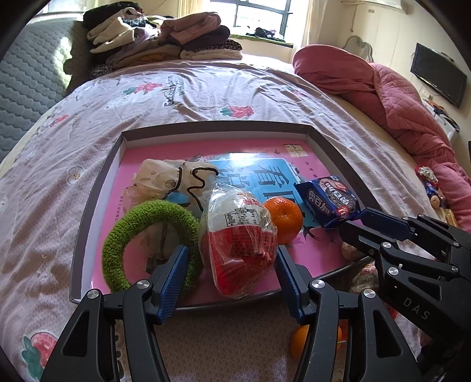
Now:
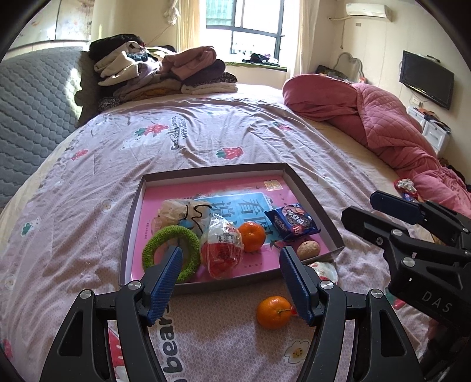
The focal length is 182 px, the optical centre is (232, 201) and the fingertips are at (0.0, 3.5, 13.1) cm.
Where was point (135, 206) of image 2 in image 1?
[106, 172]
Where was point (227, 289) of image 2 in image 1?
[243, 309]
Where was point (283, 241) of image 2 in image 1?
[322, 229]
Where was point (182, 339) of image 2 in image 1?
out of view
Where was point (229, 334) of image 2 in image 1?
[248, 376]
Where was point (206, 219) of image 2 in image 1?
[209, 191]
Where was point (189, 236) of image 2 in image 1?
[182, 218]
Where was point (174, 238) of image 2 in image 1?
[158, 222]
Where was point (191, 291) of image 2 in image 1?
[185, 316]
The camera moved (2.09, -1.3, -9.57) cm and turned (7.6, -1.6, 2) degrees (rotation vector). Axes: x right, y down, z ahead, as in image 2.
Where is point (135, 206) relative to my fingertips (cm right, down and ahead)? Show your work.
In image 1: (106, 172)
Lens distortion: too large to triangulate
Estimated depth ≈ 27.1 cm
Right of the camera ≈ -16.1 cm
Down from the camera ≈ 0.8 cm
From the fingertips = (right, down, depth) - fingertips = (-16.1, 0.8, 27.1) - (0.0, 3.5, 13.1) = (-16.1, -2.7, 14.0) cm
Between the fingers? no
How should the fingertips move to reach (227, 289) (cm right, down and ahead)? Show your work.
In image 1: (243, 309)
Lens distortion: significant, but it mostly cancels in the depth
Without the rotation = (243, 309) rotated by (-7.6, 1.6, -2) degrees = (254, 344)
Disparity in y = 344 - 289 = 55 px
Pixels from centre = 344 - 201 = 143 px
Depth = (focal length * move down - pixels from centre * move ahead) / disparity = (182 * (-1.3) - 143 * (-9.57)) / 55 = (-236.6 - (-1368.51)) / 55 = 1131.91 / 55 = 20.6 cm
Right of the camera ≈ -0.7 cm
Down from the camera ≈ 10.9 cm
From the fingertips = (right, down, depth) - fingertips = (-0.7, 10.9, 20.6) - (0.0, 3.5, 13.1) = (-0.7, 7.4, 7.5) cm
Between the fingers? no
